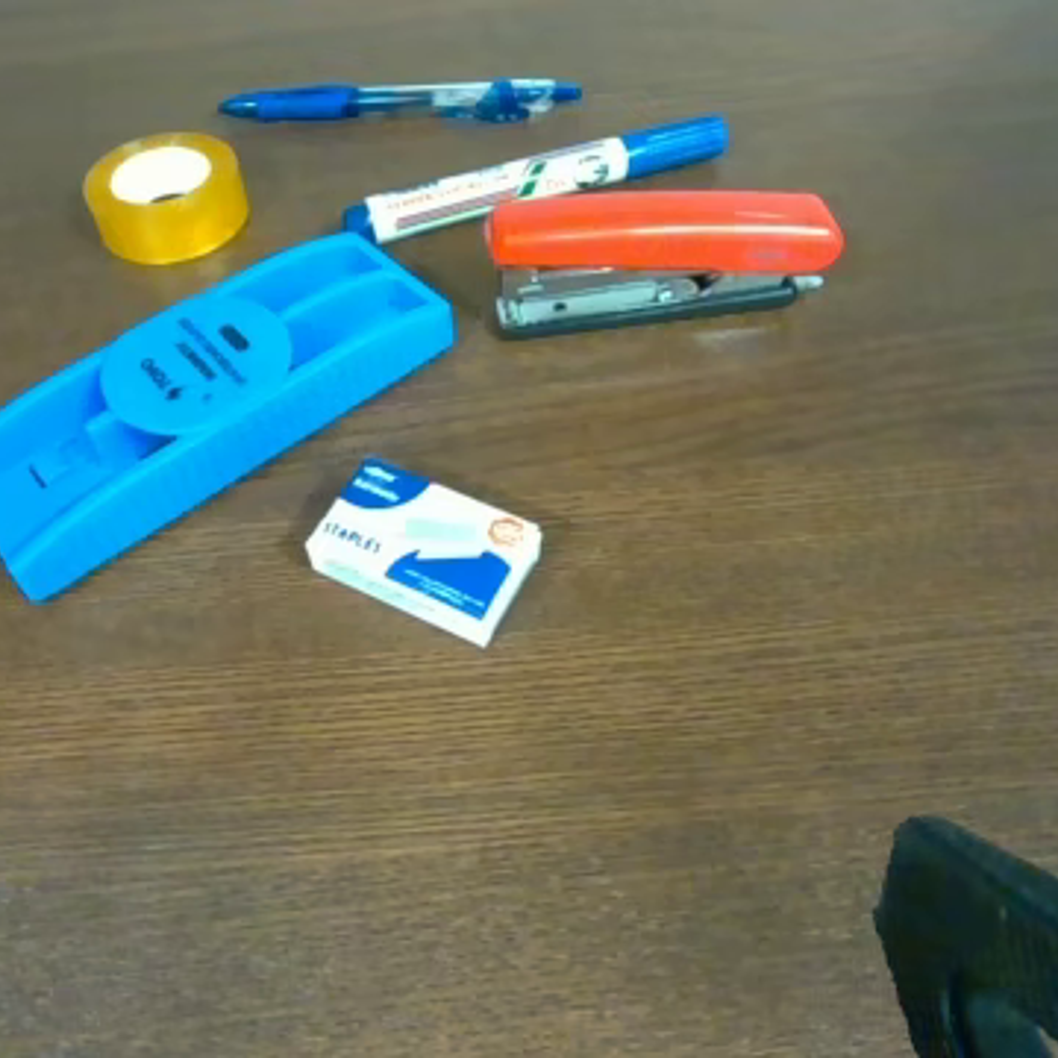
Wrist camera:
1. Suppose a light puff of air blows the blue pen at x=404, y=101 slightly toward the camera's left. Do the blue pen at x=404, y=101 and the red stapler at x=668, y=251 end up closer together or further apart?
Further apart.
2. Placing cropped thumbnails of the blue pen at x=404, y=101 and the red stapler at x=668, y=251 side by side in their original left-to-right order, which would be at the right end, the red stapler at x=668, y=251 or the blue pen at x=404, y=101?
The red stapler.
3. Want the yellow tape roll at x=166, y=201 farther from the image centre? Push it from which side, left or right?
Right.
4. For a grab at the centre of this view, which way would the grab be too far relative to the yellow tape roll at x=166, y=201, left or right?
Right.
